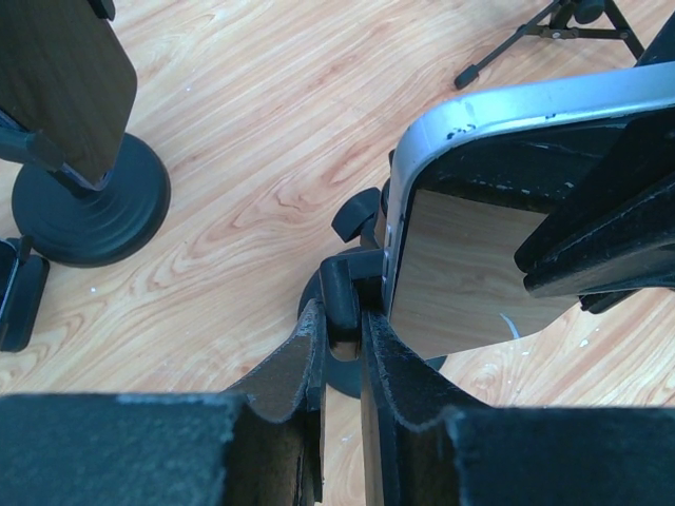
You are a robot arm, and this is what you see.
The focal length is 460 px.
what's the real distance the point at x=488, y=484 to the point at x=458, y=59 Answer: 0.436 m
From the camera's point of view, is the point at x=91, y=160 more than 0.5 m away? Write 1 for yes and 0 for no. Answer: 0
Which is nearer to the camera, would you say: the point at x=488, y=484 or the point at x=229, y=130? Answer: The point at x=488, y=484
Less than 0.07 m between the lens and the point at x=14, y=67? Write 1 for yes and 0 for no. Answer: 0
